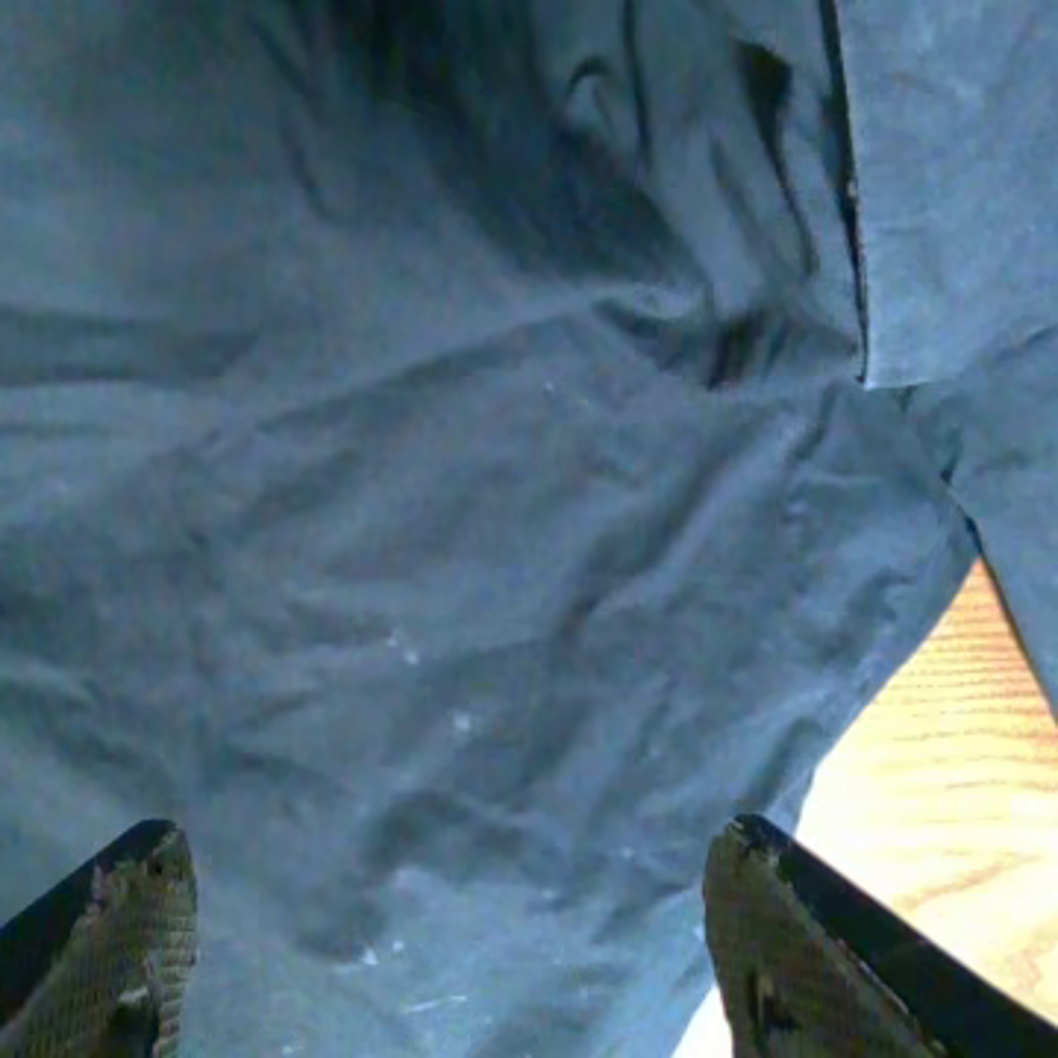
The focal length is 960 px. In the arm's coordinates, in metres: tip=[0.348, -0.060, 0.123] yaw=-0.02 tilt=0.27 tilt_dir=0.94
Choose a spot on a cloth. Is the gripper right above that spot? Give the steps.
Cloth: pixel (265, 468)
Where the gripper would land: (360, 541)
Offset right in the picture ~ -0.021 m
Offset up in the picture ~ 0.018 m
Picture right, in the arm's axes = (cos(yaw), sin(yaw)) = (cos(-0.02), sin(-0.02)) = (1.000, -0.020)
Picture up, in the arm's axes = (-sin(yaw), cos(yaw)) = (0.020, 1.000)
Move = offset right * picture right + offset up * picture up = -0.021 * (1.000, -0.020) + 0.018 * (0.020, 1.000) = (-0.021, 0.018) m
Goal = tip + move = (0.348, -0.060) + (-0.021, 0.018) = (0.327, -0.042) m
Distance to move = sqrt((-0.021)**2 + 0.018**2) = 0.028 m
Lined up (within 0.02 m)? 0.028 >= 0.02, so no
